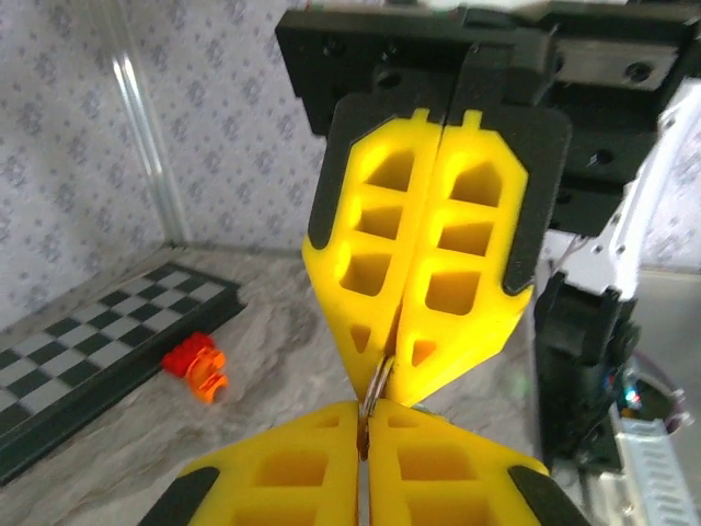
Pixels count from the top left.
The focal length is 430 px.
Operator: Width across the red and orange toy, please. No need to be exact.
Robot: Around 6 centimeters across.
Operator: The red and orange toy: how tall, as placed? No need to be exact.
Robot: It's 2 centimeters tall.
